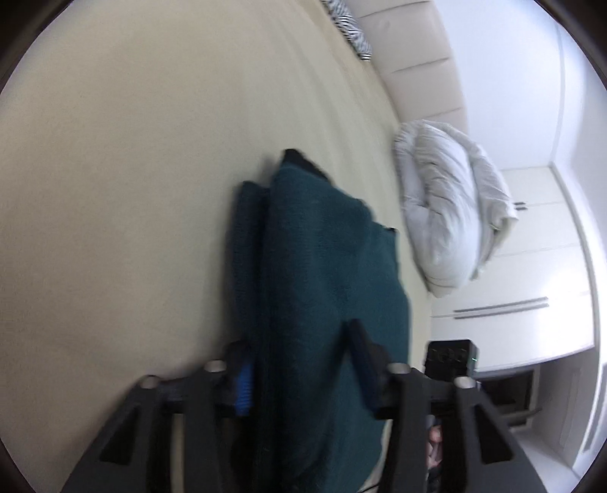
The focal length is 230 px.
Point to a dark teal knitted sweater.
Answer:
(326, 265)

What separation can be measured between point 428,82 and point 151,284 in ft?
5.65

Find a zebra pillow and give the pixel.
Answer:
(349, 30)

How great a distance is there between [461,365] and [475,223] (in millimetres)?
483

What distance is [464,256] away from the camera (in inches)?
22.93

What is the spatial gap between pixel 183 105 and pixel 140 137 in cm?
2.8

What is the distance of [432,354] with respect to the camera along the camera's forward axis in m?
0.31

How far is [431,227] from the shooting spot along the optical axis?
57.5 cm

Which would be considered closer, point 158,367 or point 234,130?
point 158,367

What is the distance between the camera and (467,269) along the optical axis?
652 millimetres

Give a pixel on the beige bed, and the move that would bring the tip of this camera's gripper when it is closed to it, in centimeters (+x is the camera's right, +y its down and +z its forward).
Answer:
(132, 171), offset (-5.8, -6.5, -7.2)

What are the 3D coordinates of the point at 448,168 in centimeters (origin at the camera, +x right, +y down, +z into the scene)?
(43.3, -27.6, 55.8)

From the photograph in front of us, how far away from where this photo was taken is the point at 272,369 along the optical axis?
0.10m

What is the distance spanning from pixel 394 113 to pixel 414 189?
1.02 meters

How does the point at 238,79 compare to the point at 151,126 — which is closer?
the point at 151,126

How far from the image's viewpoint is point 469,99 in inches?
44.56

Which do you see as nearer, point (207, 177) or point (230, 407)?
point (230, 407)

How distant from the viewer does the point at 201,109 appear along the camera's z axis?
3.27 inches

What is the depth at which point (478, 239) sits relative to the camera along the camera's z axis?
59.1 cm

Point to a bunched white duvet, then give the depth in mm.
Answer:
(451,212), 535 mm

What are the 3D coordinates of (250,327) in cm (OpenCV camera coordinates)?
(-2.6, 3.3, 10.9)
